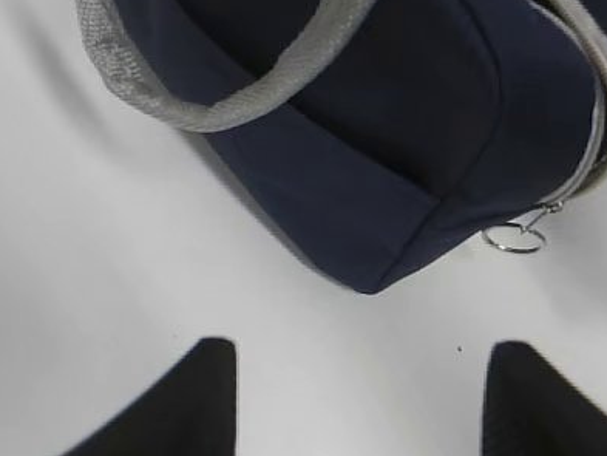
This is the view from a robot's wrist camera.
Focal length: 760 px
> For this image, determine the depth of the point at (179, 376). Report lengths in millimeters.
102 millimeters
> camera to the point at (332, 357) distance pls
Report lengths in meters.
0.331 meters
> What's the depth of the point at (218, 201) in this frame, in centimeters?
33.3 centimeters
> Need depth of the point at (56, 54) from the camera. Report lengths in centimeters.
32.6 centimeters
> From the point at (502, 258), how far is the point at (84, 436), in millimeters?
198 millimeters
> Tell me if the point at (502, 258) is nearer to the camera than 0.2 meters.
no
